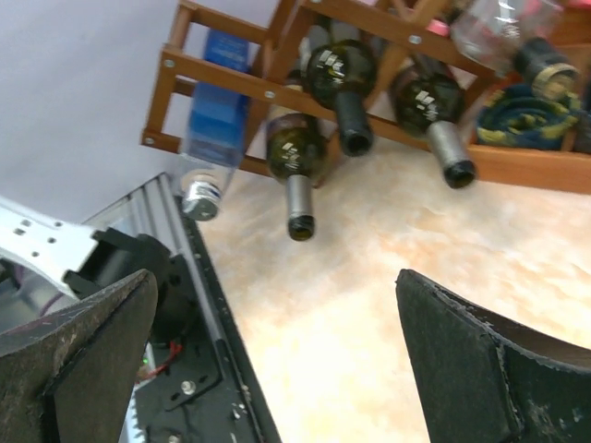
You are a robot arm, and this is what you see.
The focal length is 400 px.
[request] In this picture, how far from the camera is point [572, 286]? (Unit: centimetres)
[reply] Maybe 34.6 centimetres.
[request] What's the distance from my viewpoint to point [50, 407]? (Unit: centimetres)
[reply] About 7.9 centimetres.
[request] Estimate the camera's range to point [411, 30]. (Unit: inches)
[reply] That's 14.9 inches.
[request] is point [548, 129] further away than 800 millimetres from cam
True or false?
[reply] false
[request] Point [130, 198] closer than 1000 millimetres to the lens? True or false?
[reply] true
